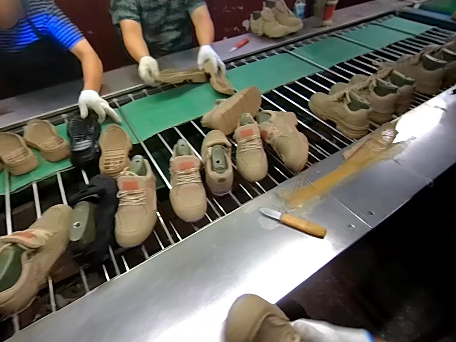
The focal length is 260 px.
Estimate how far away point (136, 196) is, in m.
0.65
